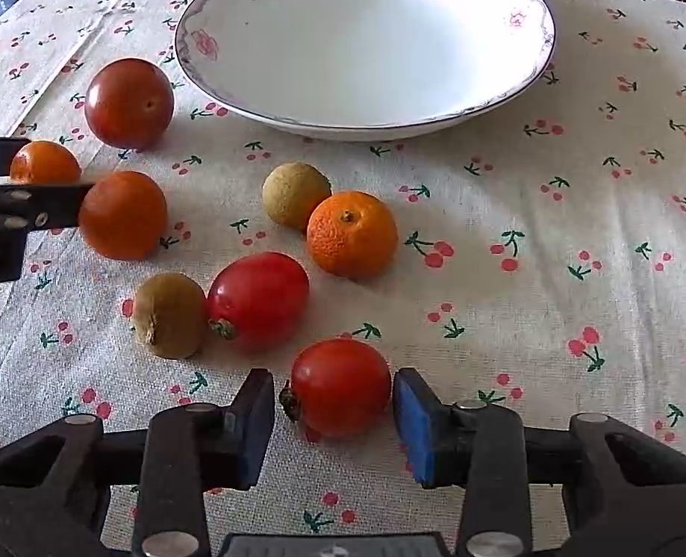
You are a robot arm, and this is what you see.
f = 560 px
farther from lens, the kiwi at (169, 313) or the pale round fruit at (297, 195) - The pale round fruit.
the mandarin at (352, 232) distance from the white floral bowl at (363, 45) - 13.7 centimeters.
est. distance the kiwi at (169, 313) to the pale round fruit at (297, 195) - 6.4 centimeters.
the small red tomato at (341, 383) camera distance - 14.9 centimeters.
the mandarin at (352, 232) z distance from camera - 18.1 centimeters.
